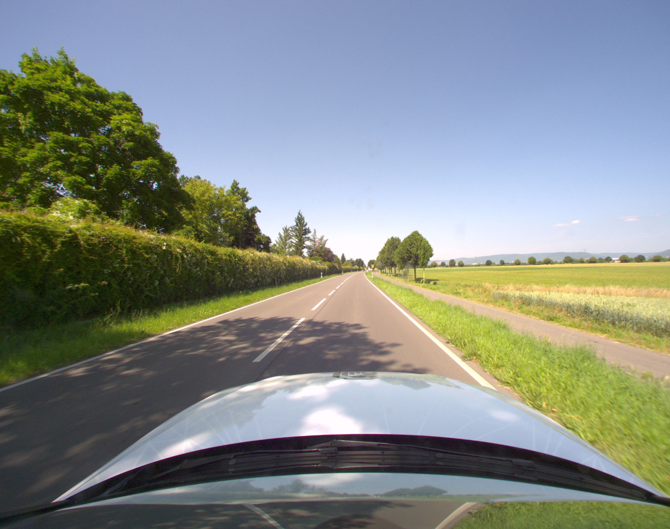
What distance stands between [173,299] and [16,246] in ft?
18.5

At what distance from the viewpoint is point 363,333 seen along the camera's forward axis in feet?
20.6

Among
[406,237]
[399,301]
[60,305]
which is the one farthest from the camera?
[406,237]

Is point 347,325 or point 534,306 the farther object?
point 534,306

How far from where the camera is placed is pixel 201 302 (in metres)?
13.5

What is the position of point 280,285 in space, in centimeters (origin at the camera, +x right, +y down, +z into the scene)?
(-476, 187, 2480)

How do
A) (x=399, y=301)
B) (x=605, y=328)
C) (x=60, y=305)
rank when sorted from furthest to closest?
(x=399, y=301) → (x=605, y=328) → (x=60, y=305)

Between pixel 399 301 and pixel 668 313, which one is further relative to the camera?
pixel 399 301

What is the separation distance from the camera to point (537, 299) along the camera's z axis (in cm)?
1280

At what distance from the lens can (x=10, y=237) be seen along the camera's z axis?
6604mm

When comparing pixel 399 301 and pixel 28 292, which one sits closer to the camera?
pixel 28 292

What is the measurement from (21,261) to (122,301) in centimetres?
287

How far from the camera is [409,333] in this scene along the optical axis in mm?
6335

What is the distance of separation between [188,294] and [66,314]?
532 centimetres

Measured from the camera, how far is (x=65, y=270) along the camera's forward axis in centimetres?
732

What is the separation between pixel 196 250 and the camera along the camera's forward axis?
13702 mm

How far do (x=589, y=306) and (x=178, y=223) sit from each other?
20.9 metres

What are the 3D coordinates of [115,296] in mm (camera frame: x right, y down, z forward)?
(-6990, 1024, 9193)

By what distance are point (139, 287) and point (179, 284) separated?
8.06 ft

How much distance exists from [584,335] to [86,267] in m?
14.8

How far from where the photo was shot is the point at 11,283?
6.59 metres

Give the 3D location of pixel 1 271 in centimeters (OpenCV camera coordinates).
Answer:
(-729, 15, 647)

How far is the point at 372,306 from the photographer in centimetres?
1115
